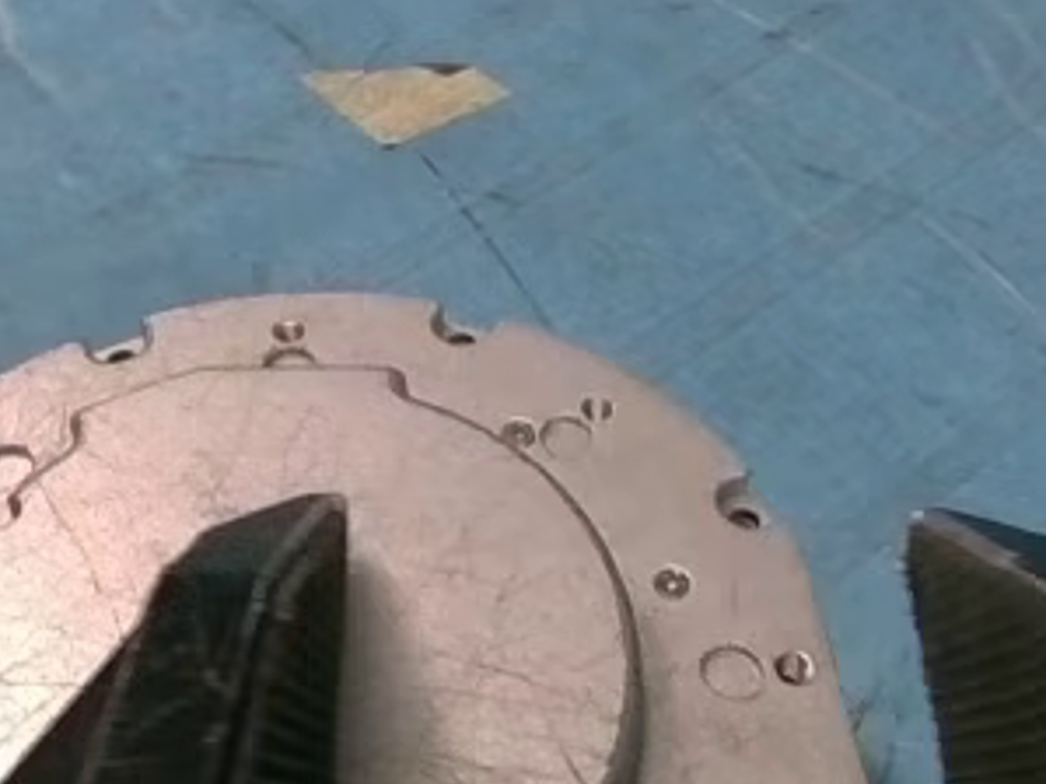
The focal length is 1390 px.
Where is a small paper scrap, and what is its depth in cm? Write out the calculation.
Pixel: (393, 106)
Edge pixels: (335, 109), (503, 98)
Size in pixels = sqrt((503 - 335)^2 + (109 - 98)^2) = 168 px
Real size ≈ 2.8 cm
Distance = focal length * real size / size in pixels = 1390 * 2.8 / 168 = 23.2 cm
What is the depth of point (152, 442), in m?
0.119
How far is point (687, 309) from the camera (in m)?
0.195
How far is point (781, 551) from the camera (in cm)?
11.6
